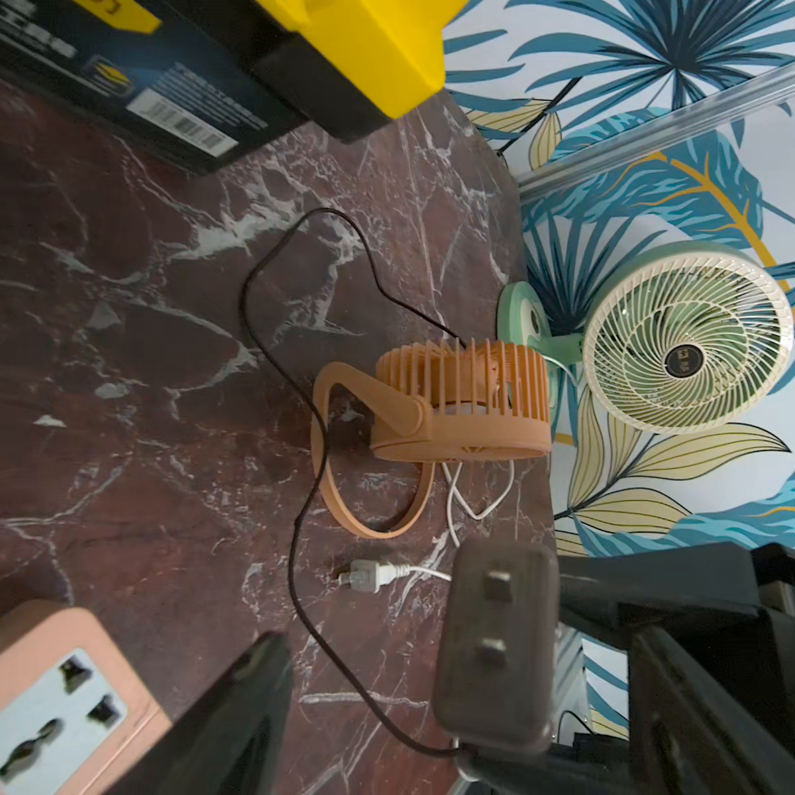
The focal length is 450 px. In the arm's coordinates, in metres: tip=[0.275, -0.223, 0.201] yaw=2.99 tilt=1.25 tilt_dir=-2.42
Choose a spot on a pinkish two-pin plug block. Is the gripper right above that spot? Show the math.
Pinkish two-pin plug block: pixel (494, 648)
Spot straight below the gripper: (86, 615)
Gap right in the image ≈ 0.008 m
Gap up in the image ≈ -0.001 m
Image right, in the arm's axes = (cos(yaw), sin(yaw)) = (cos(2.99), sin(2.99)) = (-0.989, 0.151)
Image up, in the arm's axes = (-sin(yaw), cos(yaw)) = (-0.151, -0.989)
Move = gap right × image right + gap up × image up = 0.008 × (-0.989, 0.151) + (-0.001) × (-0.151, -0.989) = (-0.008, 0.002) m
Goal = tip + move = (0.275, -0.223) + (-0.008, 0.002) = (0.267, -0.221) m
Distance to move = √((-0.008)² + 0.002²) = 0.008 m
Lined up (within 0.02 m)? 0.008 < 0.02, so yes
